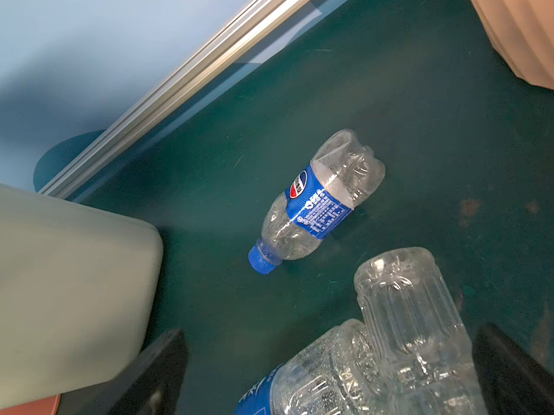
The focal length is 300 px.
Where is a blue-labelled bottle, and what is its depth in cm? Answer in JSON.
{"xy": [340, 177], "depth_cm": 25.1}
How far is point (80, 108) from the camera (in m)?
0.480
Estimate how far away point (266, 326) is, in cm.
31.1
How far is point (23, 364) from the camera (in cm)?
29.7
